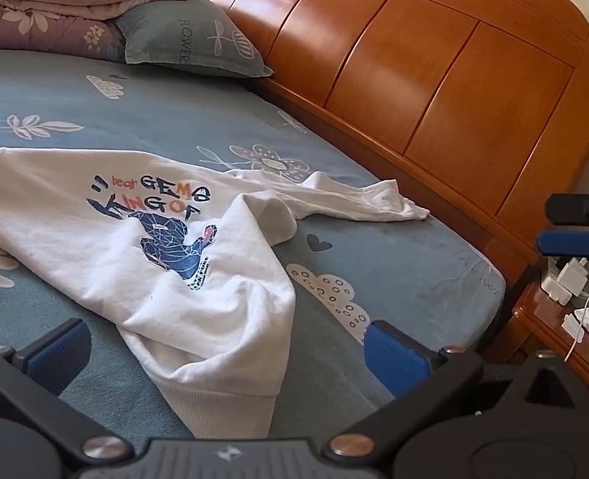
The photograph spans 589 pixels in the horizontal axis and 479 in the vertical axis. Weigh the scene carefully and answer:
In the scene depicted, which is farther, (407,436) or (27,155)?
(27,155)

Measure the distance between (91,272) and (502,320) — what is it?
69.1 cm

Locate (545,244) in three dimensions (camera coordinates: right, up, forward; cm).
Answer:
(18.6, -0.5, 27.0)

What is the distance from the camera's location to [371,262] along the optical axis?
1.888ft

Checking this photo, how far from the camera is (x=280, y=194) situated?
0.580m

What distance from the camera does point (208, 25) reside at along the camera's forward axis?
0.997 meters

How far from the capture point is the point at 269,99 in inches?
45.60

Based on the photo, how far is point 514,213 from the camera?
79.0 cm

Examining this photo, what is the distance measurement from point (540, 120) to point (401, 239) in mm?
431

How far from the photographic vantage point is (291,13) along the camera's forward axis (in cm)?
112.5

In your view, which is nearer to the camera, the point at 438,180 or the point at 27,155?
the point at 27,155

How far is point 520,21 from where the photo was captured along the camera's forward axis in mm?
791

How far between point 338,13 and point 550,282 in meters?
0.860

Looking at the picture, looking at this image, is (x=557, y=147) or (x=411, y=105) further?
(x=411, y=105)

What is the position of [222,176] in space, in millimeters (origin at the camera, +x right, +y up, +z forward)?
(-93, 83, 541)

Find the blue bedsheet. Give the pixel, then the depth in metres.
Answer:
(18, 97), 0.538 metres

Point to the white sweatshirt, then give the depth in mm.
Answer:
(97, 233), 355 mm

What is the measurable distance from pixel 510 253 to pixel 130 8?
3.576ft

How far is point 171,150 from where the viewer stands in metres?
0.607
